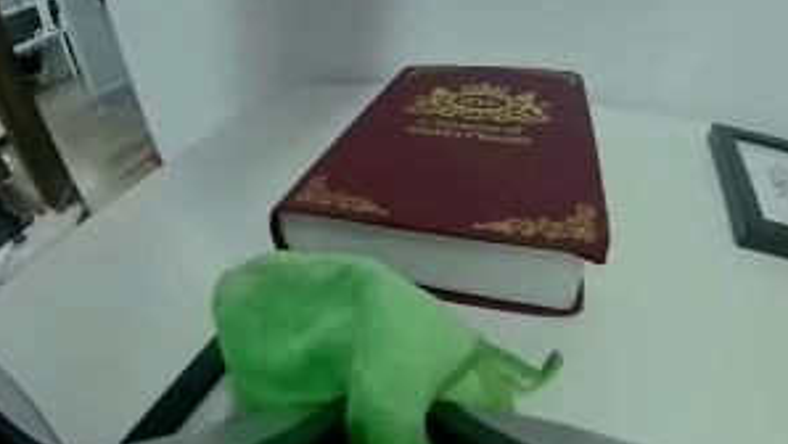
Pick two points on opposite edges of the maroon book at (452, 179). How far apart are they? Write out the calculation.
Physical size ≈ 15.3 cm
Endpoints: (316, 159), (606, 202)
Size in pixels = √((606 − 316)² + (202 − 159)²) = 293 px
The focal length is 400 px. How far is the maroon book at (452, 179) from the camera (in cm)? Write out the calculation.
Depth = focal length × physical size / size in pixels = 400 × 15.3 / 293 = 20.9 cm
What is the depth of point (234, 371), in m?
0.124
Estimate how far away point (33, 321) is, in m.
0.196
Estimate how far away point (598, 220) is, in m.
0.158
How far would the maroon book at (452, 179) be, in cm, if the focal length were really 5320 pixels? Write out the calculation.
Depth = focal length × physical size / size in pixels = 5320 × 15.3 / 293 = 277.8 cm
